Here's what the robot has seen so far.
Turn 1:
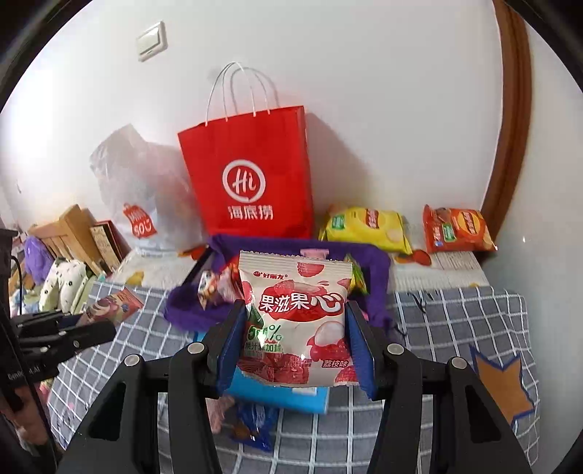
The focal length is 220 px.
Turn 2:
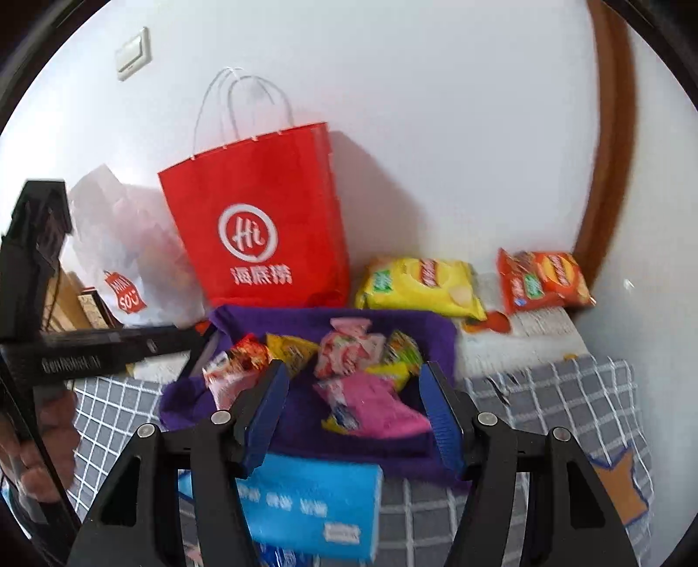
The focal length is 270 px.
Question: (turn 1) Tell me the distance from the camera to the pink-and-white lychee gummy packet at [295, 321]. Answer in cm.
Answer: About 10.1 centimetres.

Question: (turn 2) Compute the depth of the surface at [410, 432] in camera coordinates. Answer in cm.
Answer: About 21.2 centimetres.

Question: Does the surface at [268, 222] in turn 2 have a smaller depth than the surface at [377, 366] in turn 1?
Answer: Nope.

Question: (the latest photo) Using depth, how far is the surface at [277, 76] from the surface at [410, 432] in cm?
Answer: About 45.1 centimetres.

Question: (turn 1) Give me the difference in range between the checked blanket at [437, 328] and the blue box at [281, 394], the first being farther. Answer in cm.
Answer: About 8.3 centimetres.

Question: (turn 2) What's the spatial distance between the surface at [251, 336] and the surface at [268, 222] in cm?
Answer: About 16.2 centimetres.

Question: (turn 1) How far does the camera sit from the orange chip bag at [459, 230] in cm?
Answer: About 40.1 centimetres.

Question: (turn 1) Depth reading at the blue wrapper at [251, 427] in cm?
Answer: About 19.8 centimetres.

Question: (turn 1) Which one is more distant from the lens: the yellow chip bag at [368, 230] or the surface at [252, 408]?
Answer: The yellow chip bag at [368, 230].

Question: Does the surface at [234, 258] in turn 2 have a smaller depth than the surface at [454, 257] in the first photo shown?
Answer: Yep.

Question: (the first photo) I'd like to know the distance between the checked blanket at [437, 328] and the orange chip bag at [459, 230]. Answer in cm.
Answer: About 24.8 centimetres.

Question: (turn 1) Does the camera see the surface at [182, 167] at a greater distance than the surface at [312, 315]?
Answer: Yep.

